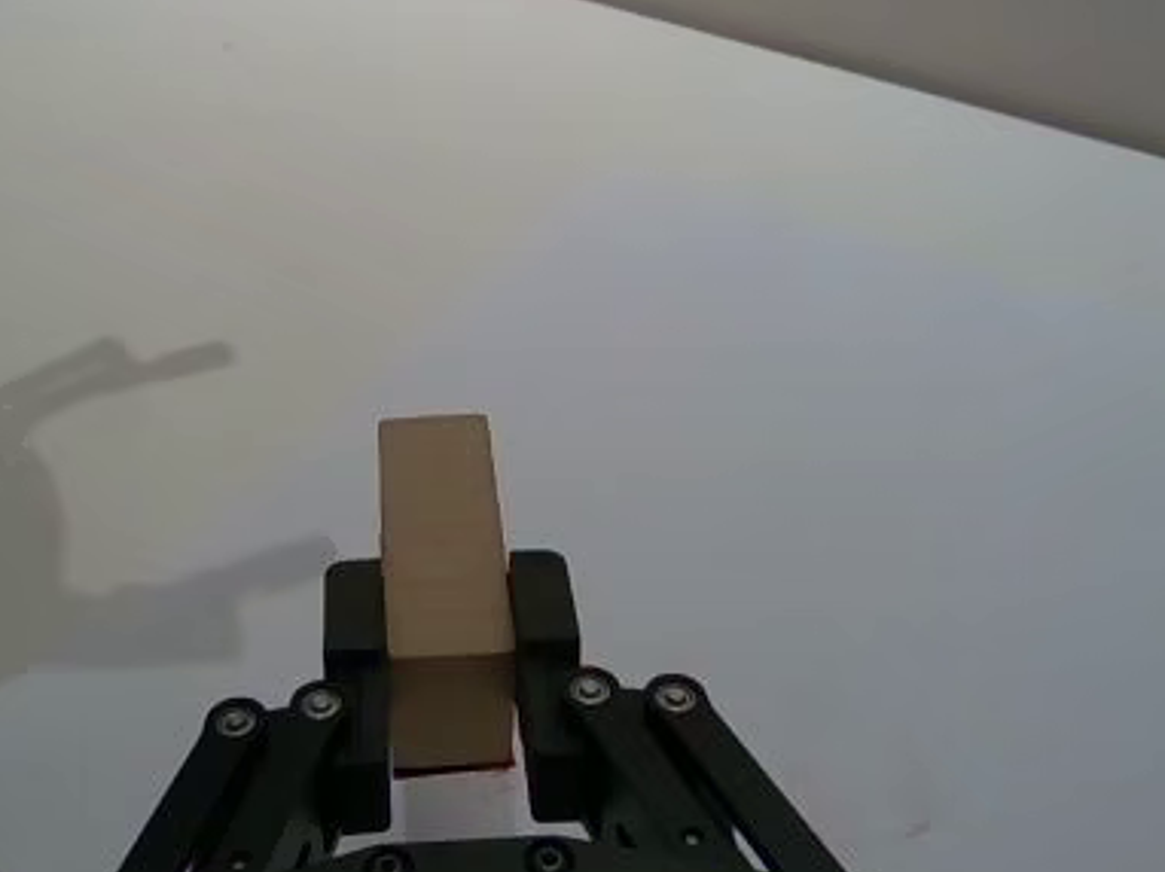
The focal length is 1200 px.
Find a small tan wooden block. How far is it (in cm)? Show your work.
Location: (449, 611)
Edge pixels: (439, 416), (456, 769)
Apparent size = sqrt((456 - 439)**2 + (769 - 416)**2) = 353 px
True size ~ 5.0 cm
Distance = focal length * true size / apparent size = 1200 * 5.0 / 353 = 17.0 cm
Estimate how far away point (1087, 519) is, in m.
0.29
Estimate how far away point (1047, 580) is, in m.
0.27
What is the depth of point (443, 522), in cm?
17.1
